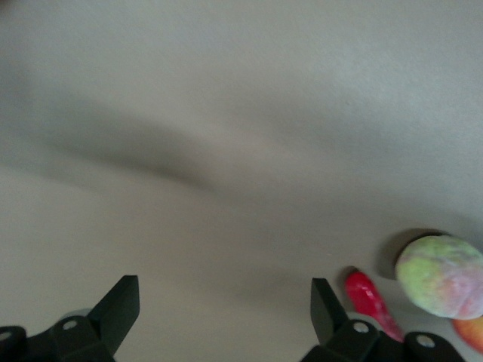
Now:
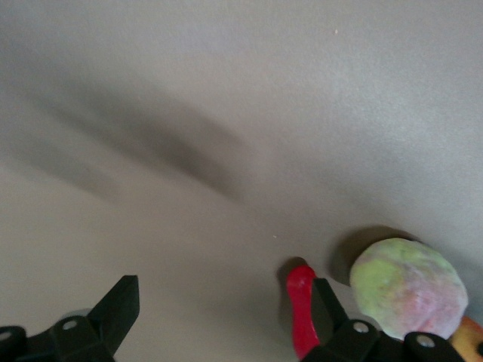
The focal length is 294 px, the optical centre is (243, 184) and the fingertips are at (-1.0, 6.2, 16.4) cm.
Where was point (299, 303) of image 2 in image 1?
[359, 303]
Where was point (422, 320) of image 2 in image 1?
[463, 299]
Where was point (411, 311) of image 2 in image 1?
[452, 294]
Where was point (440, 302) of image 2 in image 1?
[474, 284]
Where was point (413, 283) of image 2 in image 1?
[448, 272]
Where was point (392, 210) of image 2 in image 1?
[423, 213]
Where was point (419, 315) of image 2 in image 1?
[460, 296]
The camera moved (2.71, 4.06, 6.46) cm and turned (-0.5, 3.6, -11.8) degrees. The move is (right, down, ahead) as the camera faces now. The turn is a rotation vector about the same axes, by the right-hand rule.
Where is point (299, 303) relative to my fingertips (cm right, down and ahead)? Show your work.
Same point in image 1: (359, 303)
Lens distortion: small
Corrected for the turn = (359, 303) rotated by (0.5, -3.6, 11.8) degrees = (312, 317)
Disparity in y = 317 - 303 = 14 px
Pixels from centre = 317 - 184 = 133 px
Depth = (focal length * move down - pixels from centre * move ahead) / disparity = (294 * 4.06 - 133 * 6.46) / 14 = (1193.64 - 859.18) / 14 = 334.46 / 14 = 23.9 cm
Right of the camera = (x - centre x) * depth / focal length = (299 - 243) * 23.9 / 294 = 4.6 cm
Down from the camera = (y - centre y) * depth / focal length = (303 - 184) * 23.9 / 294 = 9.7 cm
From the fingertips = (right, down, depth) - fingertips = (4.6, 9.7, 23.9) - (-1.0, 6.2, 16.4) = (5.6, 3.5, 7.5) cm
Between the fingers? no
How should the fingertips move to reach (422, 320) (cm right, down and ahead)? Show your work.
Same point in image 1: (463, 299)
Lens distortion: small
Corrected for the turn = (463, 299) rotated by (0.5, -3.6, 11.8) degrees = (409, 330)
Disparity in x = 409 - 422 = -13 px
Pixels from centre = 409 - 243 = 166 px
Depth = (focal length * move right - pixels from centre * move ahead) / disparity = (294 * 2.71 - 166 * 6.46) / (-13) = (796.74 - 1072.36) / (-13) = -275.62 / (-13) = 21.2 cm
Right of the camera ≈ 13.0 cm
Down from the camera ≈ 10.0 cm
From the fingertips = (right, down, depth) - fingertips = (13.0, 10.0, 21.2) - (-1.0, 6.2, 16.4) = (14.0, 3.8, 4.8) cm
Between the fingers? no
